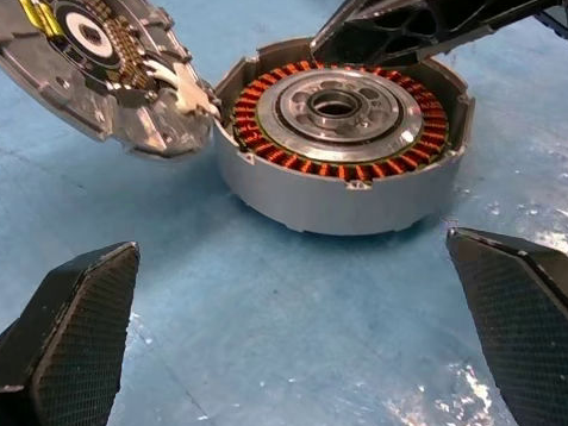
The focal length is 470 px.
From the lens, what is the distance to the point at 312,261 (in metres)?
0.157

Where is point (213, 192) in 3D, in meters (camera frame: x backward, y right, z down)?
(-0.179, -0.027, -0.008)

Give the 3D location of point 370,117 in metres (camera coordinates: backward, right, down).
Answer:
(-0.167, 0.031, -0.034)

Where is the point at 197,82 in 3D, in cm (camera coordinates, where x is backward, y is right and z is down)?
(-16.3, -3.1, -4.6)

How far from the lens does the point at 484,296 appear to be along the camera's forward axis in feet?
0.315

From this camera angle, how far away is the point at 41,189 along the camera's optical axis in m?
0.177

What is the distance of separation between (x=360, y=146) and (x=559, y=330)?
0.094m

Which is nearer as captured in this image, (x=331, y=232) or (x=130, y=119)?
(x=130, y=119)

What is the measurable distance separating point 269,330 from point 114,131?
7.2cm

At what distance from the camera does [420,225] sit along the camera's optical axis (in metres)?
0.170

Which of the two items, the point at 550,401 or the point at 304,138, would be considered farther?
the point at 304,138

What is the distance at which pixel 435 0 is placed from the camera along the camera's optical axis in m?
0.121

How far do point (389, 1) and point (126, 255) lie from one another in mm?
97

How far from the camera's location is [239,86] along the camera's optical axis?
0.623 feet

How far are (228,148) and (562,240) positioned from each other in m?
0.119

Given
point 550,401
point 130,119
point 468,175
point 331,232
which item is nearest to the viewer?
point 550,401

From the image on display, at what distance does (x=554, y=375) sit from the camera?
0.243 feet

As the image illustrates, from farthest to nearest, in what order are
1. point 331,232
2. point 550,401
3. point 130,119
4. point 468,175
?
point 468,175, point 331,232, point 130,119, point 550,401

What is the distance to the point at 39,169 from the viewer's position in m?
0.185

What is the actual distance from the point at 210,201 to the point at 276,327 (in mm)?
58

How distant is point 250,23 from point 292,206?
18.0 centimetres

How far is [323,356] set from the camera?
135 millimetres

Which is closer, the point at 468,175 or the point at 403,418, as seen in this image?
the point at 403,418
